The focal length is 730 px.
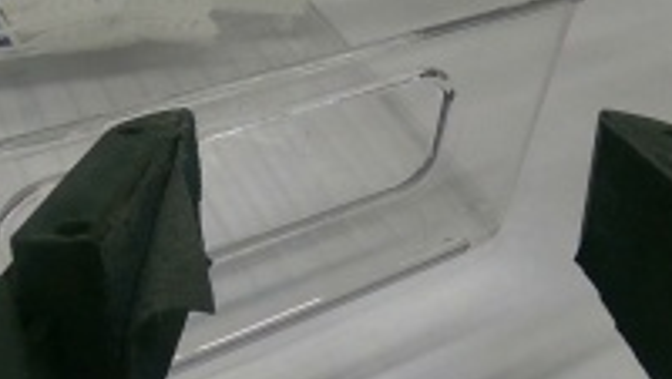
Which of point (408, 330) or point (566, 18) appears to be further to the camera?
point (408, 330)

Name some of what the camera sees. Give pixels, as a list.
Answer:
- clear bin (488,62)

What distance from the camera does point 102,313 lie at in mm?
76

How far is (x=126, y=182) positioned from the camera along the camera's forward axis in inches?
3.37

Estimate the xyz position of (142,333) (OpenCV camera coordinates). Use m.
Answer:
(-0.022, 0.017, 0.084)

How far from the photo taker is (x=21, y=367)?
0.066m

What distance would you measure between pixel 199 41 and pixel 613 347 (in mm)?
167

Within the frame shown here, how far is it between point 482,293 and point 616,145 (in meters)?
0.097

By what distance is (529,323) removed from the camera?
0.185m

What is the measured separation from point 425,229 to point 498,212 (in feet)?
0.069

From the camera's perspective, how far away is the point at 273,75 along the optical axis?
0.415 feet

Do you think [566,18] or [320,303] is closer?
[566,18]

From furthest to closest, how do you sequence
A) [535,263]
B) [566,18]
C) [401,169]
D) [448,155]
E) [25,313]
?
[401,169], [535,263], [448,155], [566,18], [25,313]

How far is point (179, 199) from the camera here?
0.096 meters

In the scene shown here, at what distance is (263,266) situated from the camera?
0.625 feet

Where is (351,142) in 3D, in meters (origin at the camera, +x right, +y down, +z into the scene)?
(0.005, -0.014, 0.227)

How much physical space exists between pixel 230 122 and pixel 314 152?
0.311 feet

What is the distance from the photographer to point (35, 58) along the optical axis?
0.246m
